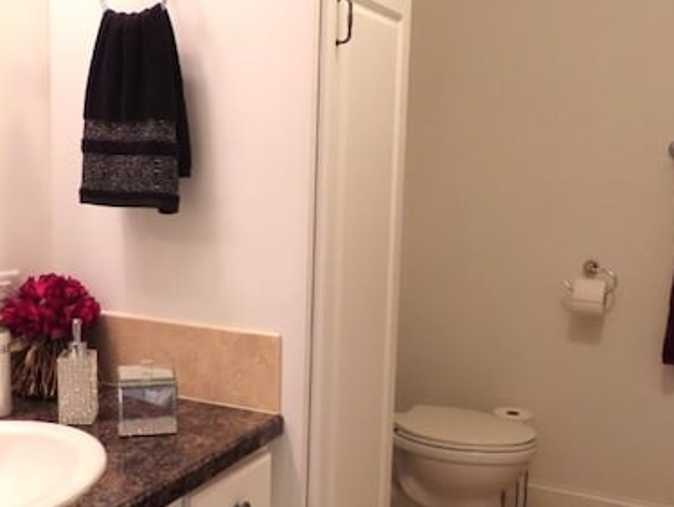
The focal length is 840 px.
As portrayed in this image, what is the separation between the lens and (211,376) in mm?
1673

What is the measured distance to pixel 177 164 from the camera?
158cm

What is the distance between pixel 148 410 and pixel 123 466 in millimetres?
192

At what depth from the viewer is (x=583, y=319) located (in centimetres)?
306

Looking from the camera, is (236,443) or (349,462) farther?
(349,462)

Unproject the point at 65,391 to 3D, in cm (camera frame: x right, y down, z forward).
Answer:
(-50, 25, 149)

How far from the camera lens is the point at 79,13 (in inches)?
67.6

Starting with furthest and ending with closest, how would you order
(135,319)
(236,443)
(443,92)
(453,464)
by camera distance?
(443,92) > (453,464) > (135,319) > (236,443)

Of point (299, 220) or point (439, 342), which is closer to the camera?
point (299, 220)

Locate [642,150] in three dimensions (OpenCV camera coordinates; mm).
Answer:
(1040, -351, 2946)

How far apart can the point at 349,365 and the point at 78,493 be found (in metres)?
0.72

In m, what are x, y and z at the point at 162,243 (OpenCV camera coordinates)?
(-0.36, -0.02, 1.71)

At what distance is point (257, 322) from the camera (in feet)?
5.36

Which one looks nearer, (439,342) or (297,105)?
(297,105)

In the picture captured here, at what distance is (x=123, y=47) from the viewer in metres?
1.57

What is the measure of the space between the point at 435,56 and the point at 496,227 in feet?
2.25

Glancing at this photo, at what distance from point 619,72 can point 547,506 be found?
160 centimetres

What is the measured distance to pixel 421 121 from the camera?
325 cm

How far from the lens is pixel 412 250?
10.8ft

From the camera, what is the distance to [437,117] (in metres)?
3.22

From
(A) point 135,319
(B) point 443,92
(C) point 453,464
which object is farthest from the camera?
(B) point 443,92

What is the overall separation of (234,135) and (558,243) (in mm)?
1774

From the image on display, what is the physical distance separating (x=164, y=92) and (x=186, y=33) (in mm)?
157
